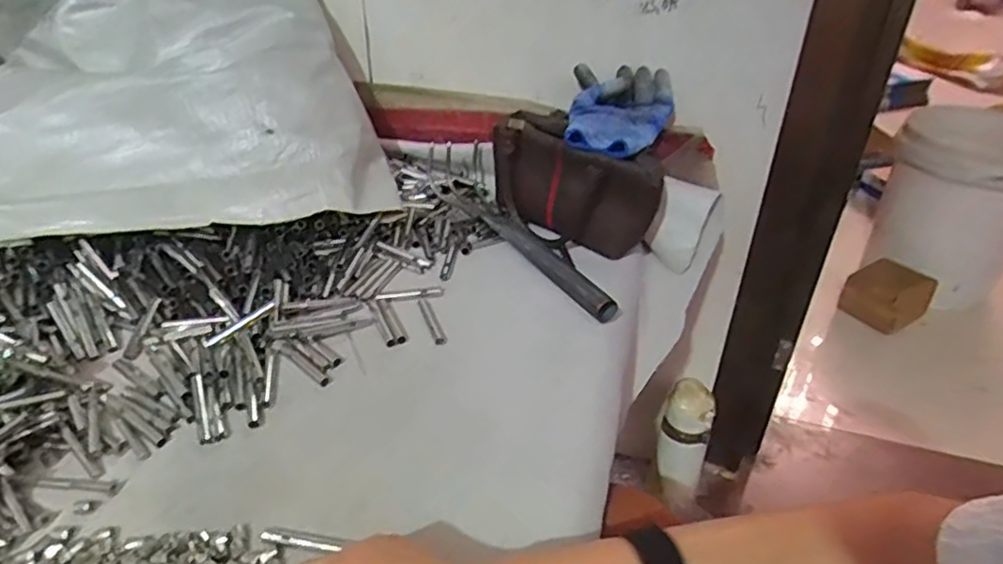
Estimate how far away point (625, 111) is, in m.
0.676
